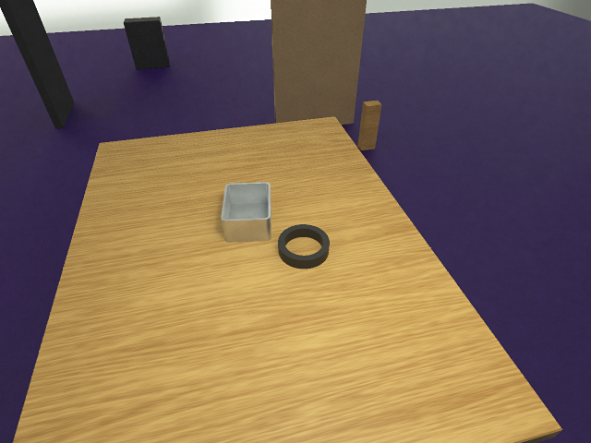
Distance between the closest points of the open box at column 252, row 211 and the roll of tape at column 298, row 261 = 2.3cm
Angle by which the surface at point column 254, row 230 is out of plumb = 0°
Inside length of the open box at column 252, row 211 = 11.7cm
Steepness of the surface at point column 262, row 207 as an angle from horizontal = 3°
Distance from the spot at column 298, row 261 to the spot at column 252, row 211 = 19.4cm
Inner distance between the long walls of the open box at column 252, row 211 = 8.9cm
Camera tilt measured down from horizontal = 41°
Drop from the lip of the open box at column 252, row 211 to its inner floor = 5.5cm
